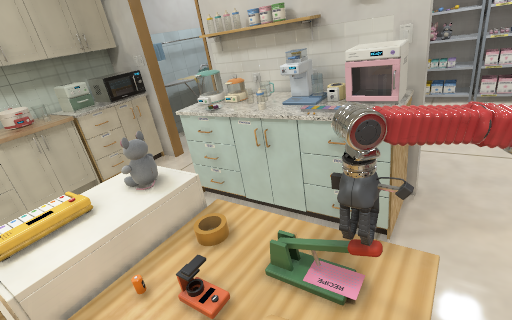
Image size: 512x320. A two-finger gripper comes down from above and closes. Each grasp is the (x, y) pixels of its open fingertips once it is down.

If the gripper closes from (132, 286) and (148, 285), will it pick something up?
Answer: Yes

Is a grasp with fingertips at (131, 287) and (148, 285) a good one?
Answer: Yes

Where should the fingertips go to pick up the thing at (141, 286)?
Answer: [[131, 291], [148, 281]]

